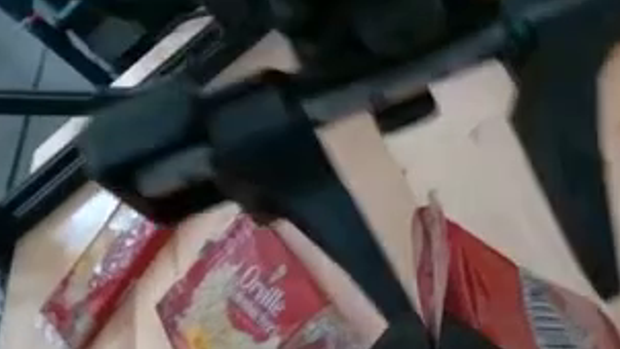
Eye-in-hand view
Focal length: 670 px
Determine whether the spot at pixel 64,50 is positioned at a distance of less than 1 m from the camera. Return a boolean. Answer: False
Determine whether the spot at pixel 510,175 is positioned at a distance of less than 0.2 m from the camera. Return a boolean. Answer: False
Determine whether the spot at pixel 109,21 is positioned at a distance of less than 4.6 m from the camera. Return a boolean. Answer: True
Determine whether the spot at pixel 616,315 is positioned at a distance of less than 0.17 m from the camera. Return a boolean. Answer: False
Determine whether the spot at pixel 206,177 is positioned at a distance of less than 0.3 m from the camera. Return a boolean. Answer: True
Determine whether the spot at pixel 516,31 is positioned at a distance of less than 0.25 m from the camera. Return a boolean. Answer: True
